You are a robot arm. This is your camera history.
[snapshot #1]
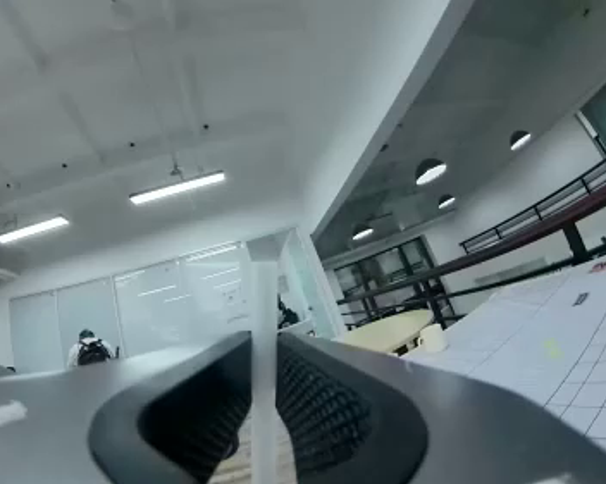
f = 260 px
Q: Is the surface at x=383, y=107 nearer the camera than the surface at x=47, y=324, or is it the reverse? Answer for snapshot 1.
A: The surface at x=383, y=107
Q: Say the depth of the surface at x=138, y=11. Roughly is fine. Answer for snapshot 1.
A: 1.5 metres
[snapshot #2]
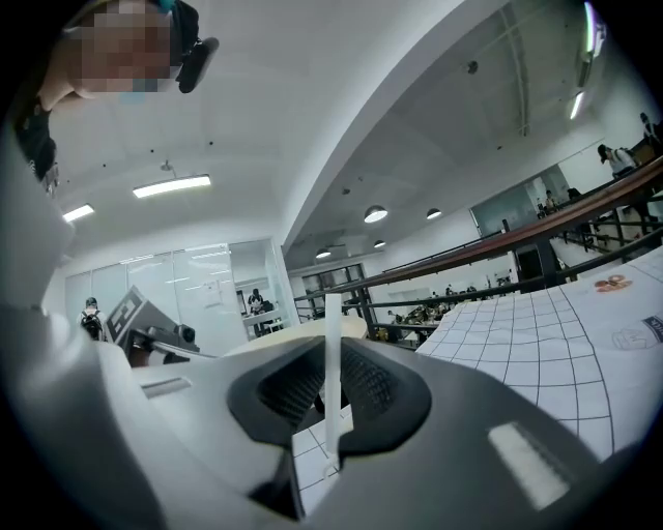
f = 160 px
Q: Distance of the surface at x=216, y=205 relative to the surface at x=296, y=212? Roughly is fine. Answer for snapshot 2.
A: 2.0 metres
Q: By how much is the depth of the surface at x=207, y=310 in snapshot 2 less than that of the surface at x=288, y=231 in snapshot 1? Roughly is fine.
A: 2.1 metres
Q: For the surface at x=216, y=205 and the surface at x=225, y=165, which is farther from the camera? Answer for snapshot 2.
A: The surface at x=216, y=205
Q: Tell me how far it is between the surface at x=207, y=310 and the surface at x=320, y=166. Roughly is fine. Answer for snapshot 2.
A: 2.9 metres
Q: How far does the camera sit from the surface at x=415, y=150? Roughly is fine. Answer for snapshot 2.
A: 3.1 metres
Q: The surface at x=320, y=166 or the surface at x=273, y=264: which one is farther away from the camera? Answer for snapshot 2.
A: The surface at x=273, y=264
